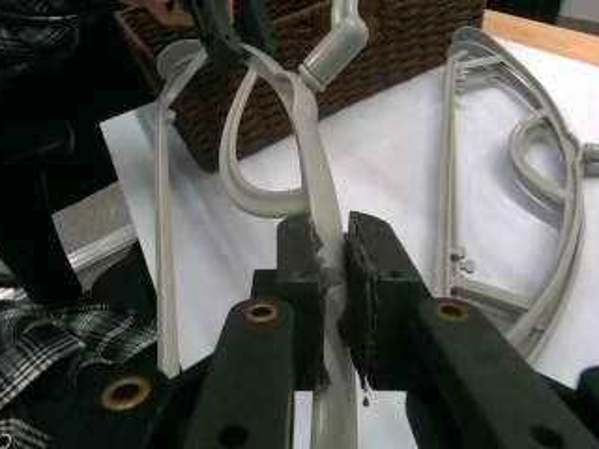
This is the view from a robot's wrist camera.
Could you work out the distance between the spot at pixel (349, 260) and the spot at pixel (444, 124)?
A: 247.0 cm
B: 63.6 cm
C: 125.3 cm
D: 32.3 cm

D

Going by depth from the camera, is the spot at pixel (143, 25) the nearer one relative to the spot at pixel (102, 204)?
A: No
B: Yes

B

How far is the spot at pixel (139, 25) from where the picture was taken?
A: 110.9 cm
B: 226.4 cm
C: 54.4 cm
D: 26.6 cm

C

